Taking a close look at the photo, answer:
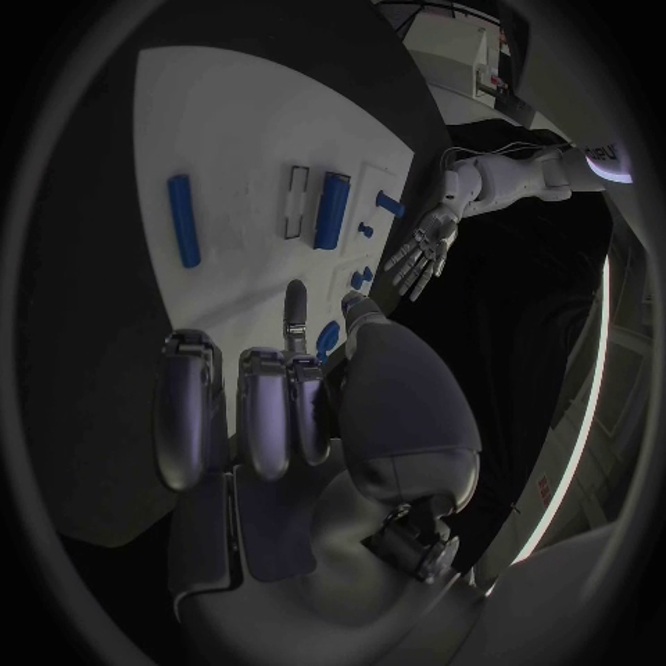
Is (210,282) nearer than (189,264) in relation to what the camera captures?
No

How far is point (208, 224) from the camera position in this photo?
0.111m

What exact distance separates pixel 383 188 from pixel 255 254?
0.228 m

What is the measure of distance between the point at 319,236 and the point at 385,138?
16.5 cm

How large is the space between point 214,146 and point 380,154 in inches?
8.75

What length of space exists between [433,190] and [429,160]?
5.49 inches

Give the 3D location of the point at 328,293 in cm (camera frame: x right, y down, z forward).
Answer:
(0.1, -5.0, 29.8)

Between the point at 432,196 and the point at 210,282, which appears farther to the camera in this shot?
the point at 432,196

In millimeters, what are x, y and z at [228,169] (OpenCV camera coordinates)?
(-70, -91, 101)

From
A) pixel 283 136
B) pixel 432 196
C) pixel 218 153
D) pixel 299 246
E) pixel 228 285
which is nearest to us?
pixel 218 153

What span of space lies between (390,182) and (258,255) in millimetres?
248

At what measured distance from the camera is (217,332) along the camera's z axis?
6.33 inches

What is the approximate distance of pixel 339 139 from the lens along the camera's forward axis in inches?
6.04

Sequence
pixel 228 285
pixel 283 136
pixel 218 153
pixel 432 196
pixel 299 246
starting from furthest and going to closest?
1. pixel 432 196
2. pixel 299 246
3. pixel 228 285
4. pixel 283 136
5. pixel 218 153

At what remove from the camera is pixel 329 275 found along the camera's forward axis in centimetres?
27.6

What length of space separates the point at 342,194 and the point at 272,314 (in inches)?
5.11

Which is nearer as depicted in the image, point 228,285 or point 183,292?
point 183,292

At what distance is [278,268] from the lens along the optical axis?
188 millimetres

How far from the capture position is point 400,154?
0.802 ft

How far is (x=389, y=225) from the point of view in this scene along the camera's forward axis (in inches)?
13.68

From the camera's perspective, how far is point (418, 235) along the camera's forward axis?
0.347 m

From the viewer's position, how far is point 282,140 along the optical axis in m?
0.116

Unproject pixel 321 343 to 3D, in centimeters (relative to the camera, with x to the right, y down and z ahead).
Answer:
(-1.2, 1.7, 35.0)
